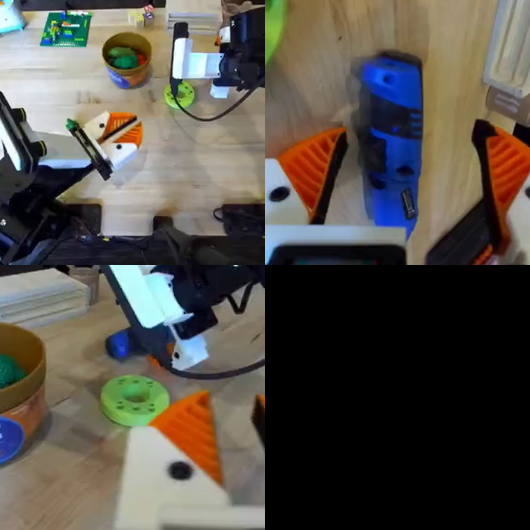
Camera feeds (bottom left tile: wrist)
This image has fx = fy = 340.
**Question:** What depth does the camera see the point at (202, 529) at? Answer in a sentence.
**Answer:** Relative to the camera, the point at (202, 529) sits at a depth of 8.8 centimeters.

**Question:** quick q: the point at (170, 320) farther from cam than the point at (26, 523)? True or false?
**Answer:** True.

**Question:** Please verify whether the lens is less than 70 centimeters from the point at (27, 351). True or false?
**Answer:** True.

**Question:** Let me know the depth of the point at (159, 501). Answer in a sentence.
**Answer:** From the look of it, the point at (159, 501) is 9.7 centimeters from the camera.

**Question:** Tell me the distance between the point at (26, 523) and the point at (38, 440). Answer in a sentence.
**Answer:** Taking depth into account, the point at (26, 523) and the point at (38, 440) are 10.3 centimeters apart.

**Question:** What's the length of the vector from the point at (202, 529) to the point at (170, 320)? Answer in a sentence.
**Answer:** The point at (170, 320) lies at a distance from the point at (202, 529) of about 33.1 centimeters.

**Question:** How far back from the lens is the point at (197, 309)? Answer in a sentence.
**Answer:** The point at (197, 309) appears at a camera distance of 39.4 centimeters.

**Question:** Find the depth of the point at (38, 440). Answer in a sentence.
**Answer:** The estimated depth of the point at (38, 440) from the camera is 38.7 centimeters.

